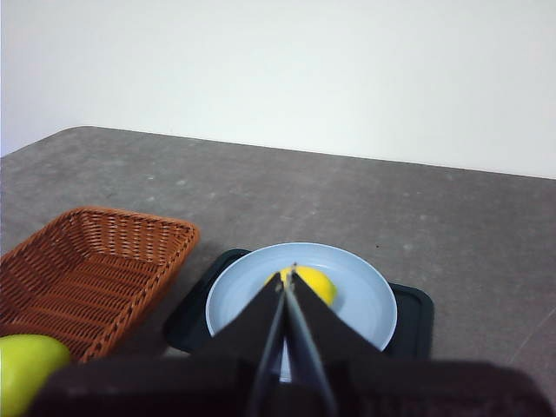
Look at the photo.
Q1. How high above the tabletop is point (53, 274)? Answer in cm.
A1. It's 2.0cm up.

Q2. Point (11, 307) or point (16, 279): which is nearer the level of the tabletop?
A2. Point (11, 307) is lower.

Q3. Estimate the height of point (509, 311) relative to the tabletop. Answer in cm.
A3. It's 0.0cm up.

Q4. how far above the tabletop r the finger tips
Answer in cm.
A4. The drop is 24.0cm.

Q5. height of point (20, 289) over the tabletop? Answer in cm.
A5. Its height is 3.0cm.

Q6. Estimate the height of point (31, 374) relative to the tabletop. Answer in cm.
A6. It's 7.0cm up.

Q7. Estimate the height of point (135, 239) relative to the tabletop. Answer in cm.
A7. Its height is 3.5cm.

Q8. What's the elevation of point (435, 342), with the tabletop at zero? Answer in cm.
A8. Its height is 0.0cm.

